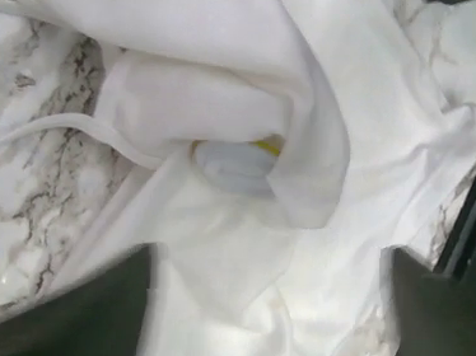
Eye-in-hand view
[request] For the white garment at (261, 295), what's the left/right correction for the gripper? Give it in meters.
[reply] 0.010 m left.
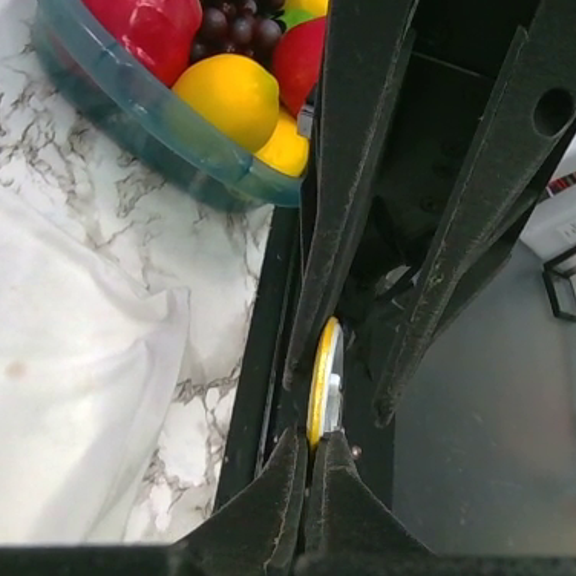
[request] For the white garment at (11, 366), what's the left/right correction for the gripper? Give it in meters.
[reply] 0.172 m left.
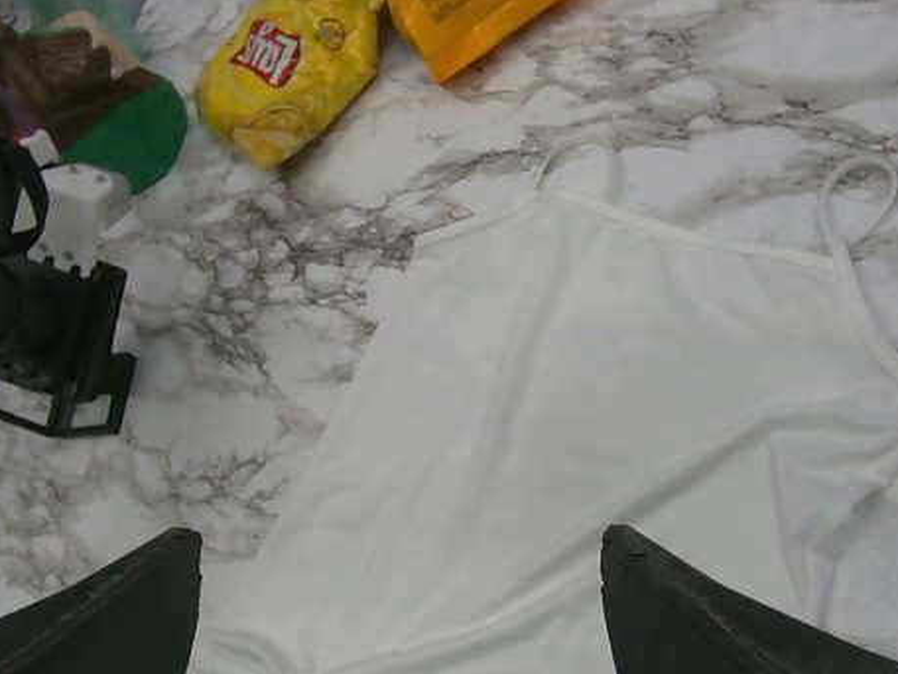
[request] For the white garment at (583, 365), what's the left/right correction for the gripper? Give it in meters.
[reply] 0.097 m right.
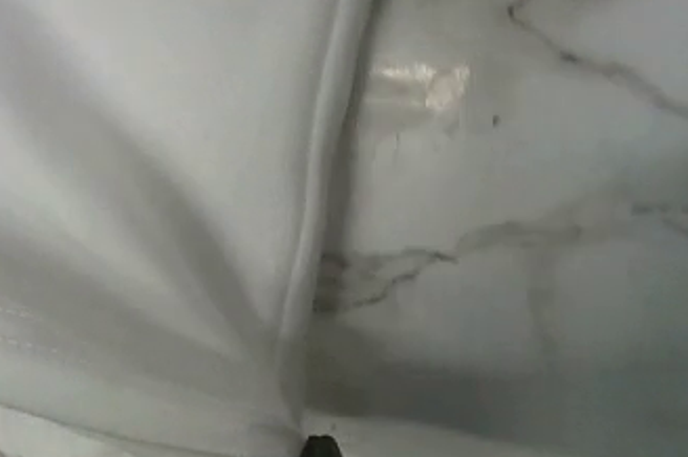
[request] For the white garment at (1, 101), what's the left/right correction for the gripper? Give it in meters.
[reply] 0.053 m left.
